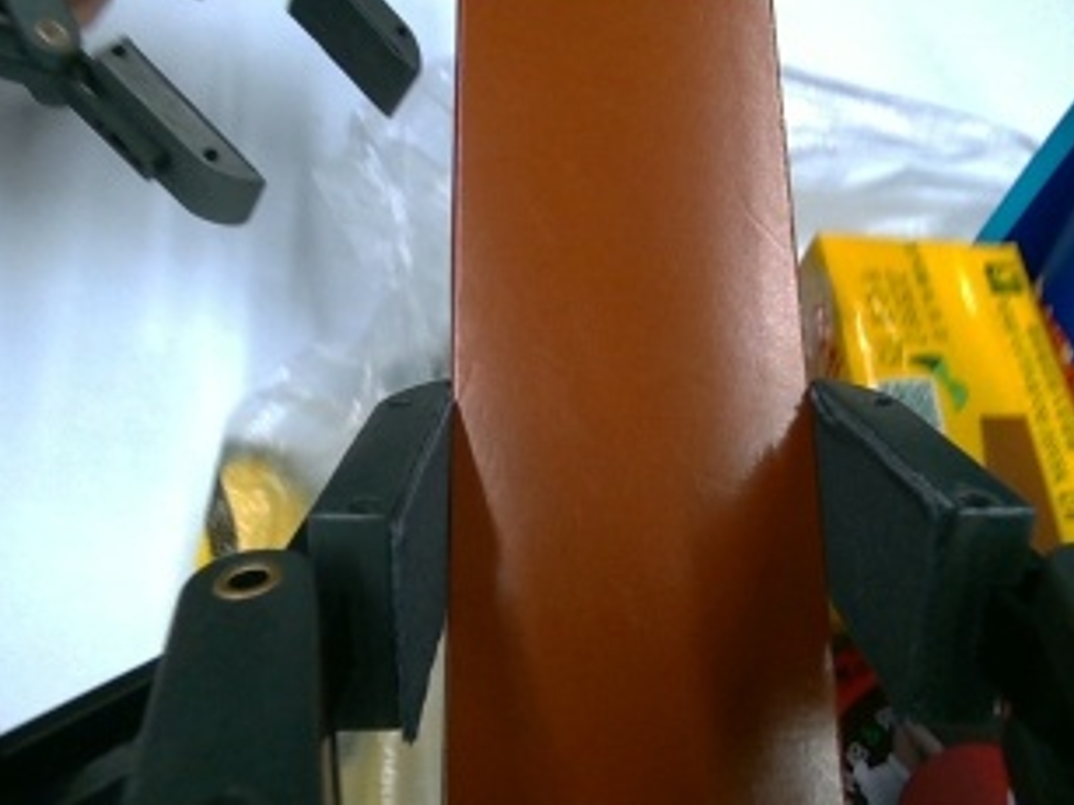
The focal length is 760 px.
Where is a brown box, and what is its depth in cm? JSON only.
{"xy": [620, 316], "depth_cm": 9.7}
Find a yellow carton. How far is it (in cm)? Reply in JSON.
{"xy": [949, 376], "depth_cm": 12.7}
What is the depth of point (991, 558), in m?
0.07
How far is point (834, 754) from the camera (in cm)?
8.8
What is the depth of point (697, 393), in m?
0.10
